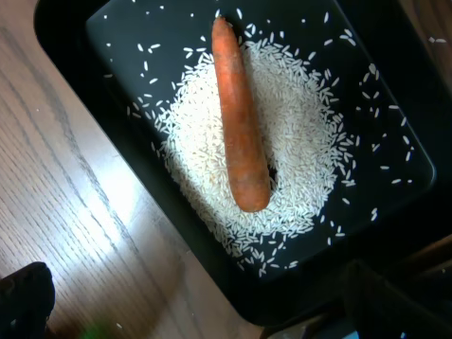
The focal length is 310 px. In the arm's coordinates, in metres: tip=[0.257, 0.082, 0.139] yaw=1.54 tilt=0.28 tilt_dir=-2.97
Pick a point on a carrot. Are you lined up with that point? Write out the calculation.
Carrot: at (245, 159)
Going straight down, the gripper lands at: (204, 178)
Gap right in the image ≈ 0.028 m
Gap up in the image ≈ 0.020 m
Image right, in the arm's axes = (cos(yaw), sin(yaw)) = (cos(1.54), sin(1.54)) = (0.031, 1.000)
Image up, in the arm's axes = (-sin(yaw), cos(yaw)) = (-1.000, 0.031)
Move = gap right × image right + gap up × image up = 0.028 × (0.031, 1.000) + 0.020 × (-1.000, 0.031) = (-0.019, 0.029) m
Target = tip + move = (0.257, 0.082) + (-0.019, 0.029) = (0.238, 0.111) m
Length of the move = √((-0.019)² + 0.029²) = 0.035 m
Lined up (within 0.02 m)? 0.035 ≥ 0.02, so no
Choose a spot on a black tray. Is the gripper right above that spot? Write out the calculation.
Black tray: at (450, 171)
Going straight down, the gripper lands at: (204, 178)
Gap right in the image ≈ 0.172 m
Gap up in the image ≈ 0.012 m
Image right, in the arm's axes = (cos(yaw), sin(yaw)) = (cos(1.54), sin(1.54)) = (0.031, 1.000)
Image up, in the arm's axes = (-sin(yaw), cos(yaw)) = (-1.000, 0.031)
Move = gap right × image right + gap up × image up = 0.172 × (0.031, 1.000) + 0.012 × (-1.000, 0.031) = (-0.007, 0.172) m
Target = tip + move = (0.257, 0.082) + (-0.007, 0.172) = (0.250, 0.254) m
Length of the move = √((-0.007)² + 0.172²) = 0.172 m
Lined up (within 0.02 m)? 0.172 ≥ 0.02, so no
